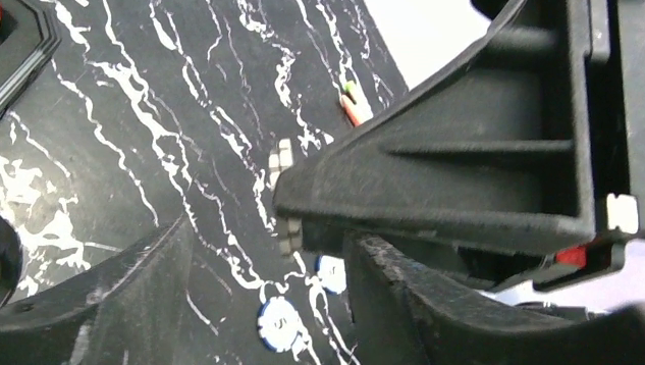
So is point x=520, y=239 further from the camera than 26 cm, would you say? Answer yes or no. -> no
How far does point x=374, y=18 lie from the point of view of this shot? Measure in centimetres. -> Estimated at 60.6 cm.
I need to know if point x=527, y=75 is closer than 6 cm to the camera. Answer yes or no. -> no
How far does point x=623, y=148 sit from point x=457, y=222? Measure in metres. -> It's about 0.048 m.
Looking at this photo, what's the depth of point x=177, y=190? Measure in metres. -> About 0.302 m.
